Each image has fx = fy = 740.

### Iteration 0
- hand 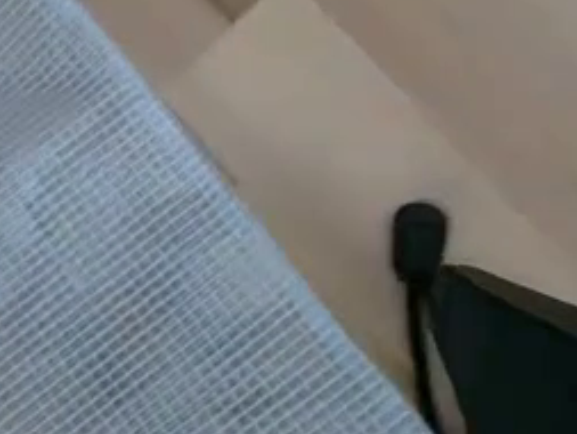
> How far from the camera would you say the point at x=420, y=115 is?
18.8 cm.
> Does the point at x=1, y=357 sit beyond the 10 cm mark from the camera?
Yes.

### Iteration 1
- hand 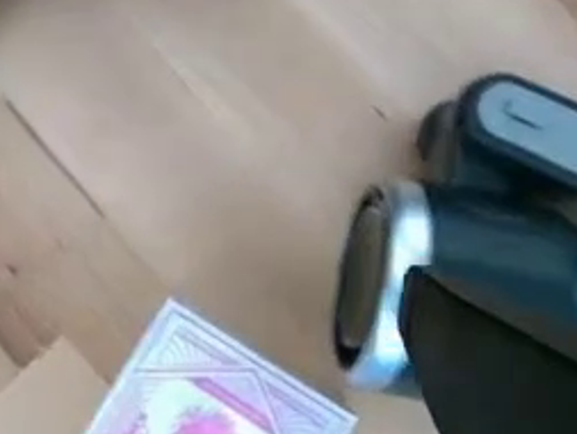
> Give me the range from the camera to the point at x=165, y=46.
24.5 cm.
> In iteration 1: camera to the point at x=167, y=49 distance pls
24.5 cm.
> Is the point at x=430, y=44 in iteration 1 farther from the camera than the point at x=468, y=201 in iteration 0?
Yes.

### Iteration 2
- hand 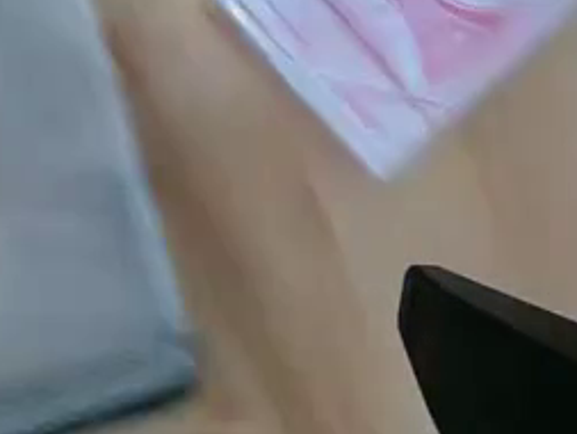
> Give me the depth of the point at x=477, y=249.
23.8 cm.
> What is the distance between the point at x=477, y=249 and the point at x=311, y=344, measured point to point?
5.6 cm.
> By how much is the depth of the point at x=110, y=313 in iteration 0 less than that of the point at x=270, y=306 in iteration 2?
4.6 cm.

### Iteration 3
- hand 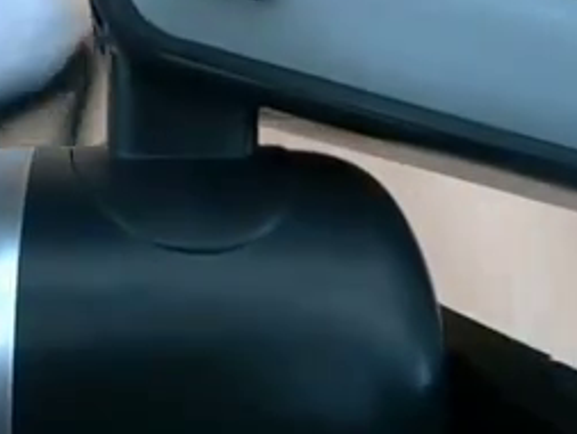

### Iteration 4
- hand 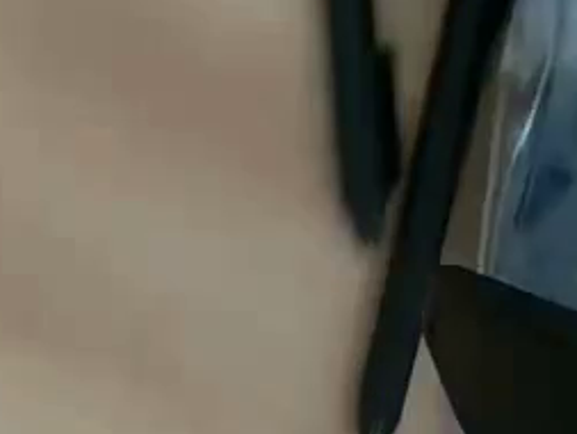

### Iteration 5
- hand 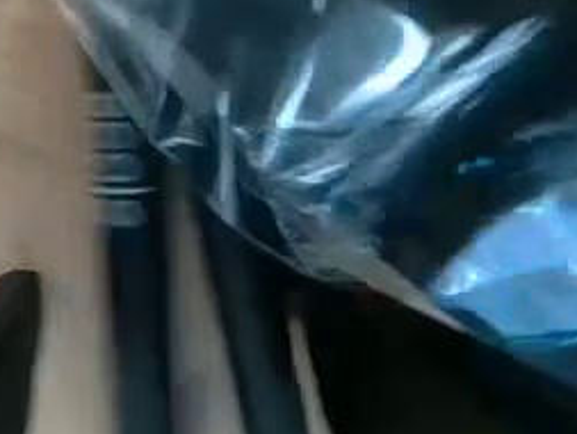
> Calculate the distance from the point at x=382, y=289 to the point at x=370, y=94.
2.4 cm.
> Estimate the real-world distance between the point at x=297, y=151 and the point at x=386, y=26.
1.7 cm.
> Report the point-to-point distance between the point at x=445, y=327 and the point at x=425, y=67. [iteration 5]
2.9 cm.
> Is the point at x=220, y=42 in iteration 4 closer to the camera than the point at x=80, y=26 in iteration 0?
Yes.
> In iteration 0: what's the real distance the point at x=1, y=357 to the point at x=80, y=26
8.8 cm.
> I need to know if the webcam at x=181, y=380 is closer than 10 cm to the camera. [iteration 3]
Yes.
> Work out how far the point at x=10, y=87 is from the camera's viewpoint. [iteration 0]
18.4 cm.
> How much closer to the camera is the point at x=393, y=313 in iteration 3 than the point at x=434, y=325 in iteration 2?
3.5 cm.
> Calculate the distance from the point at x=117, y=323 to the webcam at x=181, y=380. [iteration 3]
0.7 cm.
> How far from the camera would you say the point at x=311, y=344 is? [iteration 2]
23.2 cm.
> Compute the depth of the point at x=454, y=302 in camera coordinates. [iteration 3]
23.2 cm.
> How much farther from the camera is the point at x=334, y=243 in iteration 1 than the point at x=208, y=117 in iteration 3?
17.7 cm.
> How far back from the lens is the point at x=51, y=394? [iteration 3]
6.0 cm.
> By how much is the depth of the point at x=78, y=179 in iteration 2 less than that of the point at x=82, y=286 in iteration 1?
4.8 cm.
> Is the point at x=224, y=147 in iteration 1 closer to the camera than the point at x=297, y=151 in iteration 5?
No.
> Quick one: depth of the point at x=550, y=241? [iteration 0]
18.8 cm.
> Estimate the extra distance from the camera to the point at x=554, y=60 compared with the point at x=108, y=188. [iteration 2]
3.5 cm.
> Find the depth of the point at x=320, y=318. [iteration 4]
17.4 cm.
